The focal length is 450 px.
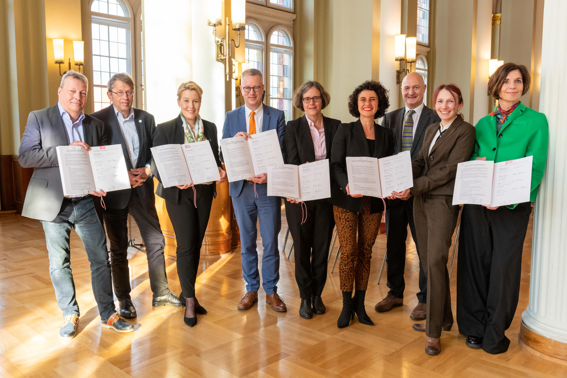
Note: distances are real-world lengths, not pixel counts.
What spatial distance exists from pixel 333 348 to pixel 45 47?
285 inches

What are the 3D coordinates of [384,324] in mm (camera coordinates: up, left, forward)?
(-938, -696, 3121)

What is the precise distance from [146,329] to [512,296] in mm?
2316

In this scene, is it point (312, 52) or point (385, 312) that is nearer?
point (385, 312)

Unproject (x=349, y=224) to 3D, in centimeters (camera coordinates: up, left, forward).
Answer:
(-24, -43, 297)

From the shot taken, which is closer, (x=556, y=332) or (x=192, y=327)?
(x=556, y=332)

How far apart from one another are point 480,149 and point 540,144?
0.98 feet

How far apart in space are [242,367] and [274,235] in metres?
1.10

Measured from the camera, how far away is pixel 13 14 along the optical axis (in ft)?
24.2

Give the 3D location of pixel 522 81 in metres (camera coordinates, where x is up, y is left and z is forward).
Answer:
(0.59, -1.32, 2.48)

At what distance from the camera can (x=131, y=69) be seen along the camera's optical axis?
29.0 feet

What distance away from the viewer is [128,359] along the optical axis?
2598mm

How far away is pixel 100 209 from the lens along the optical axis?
3018mm

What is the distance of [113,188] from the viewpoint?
2.84m

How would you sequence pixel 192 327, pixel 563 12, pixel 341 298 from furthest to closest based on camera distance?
pixel 341 298, pixel 192 327, pixel 563 12

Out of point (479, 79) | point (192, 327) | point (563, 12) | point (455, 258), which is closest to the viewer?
point (563, 12)

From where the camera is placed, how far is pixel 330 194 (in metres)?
2.92

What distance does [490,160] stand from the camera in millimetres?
2443

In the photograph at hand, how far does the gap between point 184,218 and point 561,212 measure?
7.59 feet

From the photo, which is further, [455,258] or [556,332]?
[455,258]

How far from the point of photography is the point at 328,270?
4520 millimetres

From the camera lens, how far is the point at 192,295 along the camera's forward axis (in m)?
3.18

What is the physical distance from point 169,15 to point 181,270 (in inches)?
125
